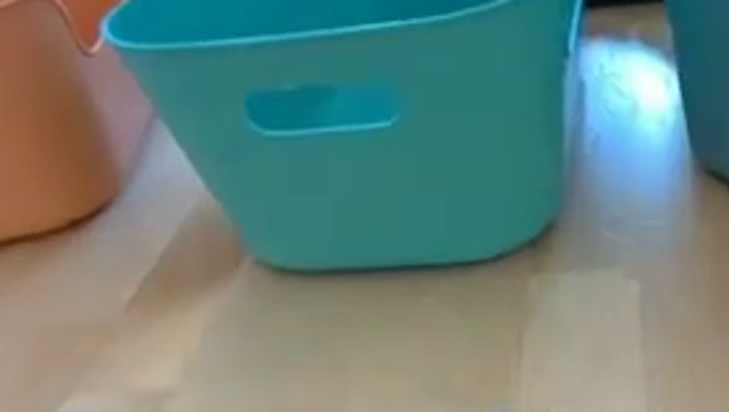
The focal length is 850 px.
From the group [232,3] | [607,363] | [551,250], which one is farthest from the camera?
[232,3]

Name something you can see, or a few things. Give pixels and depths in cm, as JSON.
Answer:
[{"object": "teal bin", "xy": [381, 56], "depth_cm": 31.4}]

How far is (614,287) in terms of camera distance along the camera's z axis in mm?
345

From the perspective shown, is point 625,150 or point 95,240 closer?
point 625,150

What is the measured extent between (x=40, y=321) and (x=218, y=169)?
13.3 centimetres

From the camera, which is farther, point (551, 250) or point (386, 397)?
point (551, 250)

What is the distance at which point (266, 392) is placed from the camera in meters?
0.347

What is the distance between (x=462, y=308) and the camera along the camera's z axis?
0.359 meters

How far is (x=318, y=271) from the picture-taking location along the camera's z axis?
0.410 meters

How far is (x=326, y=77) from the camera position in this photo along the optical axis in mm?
324

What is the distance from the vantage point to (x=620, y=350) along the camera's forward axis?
31.2cm

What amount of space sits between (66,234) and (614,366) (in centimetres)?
31.9

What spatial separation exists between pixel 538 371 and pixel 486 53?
0.392ft

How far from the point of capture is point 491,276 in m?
0.372

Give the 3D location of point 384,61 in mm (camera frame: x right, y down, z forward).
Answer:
(9, -51, 316)

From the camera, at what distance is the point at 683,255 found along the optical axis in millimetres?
350

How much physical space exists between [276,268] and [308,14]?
0.188 metres

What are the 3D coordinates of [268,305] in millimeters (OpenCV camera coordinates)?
(-41, 46, 397)
